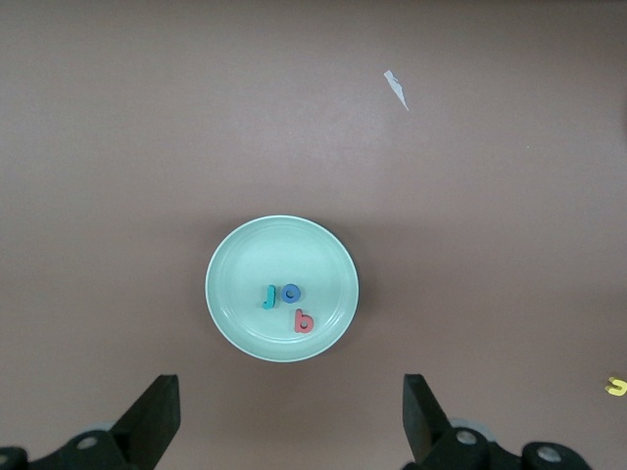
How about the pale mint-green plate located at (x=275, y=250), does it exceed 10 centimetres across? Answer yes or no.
Yes

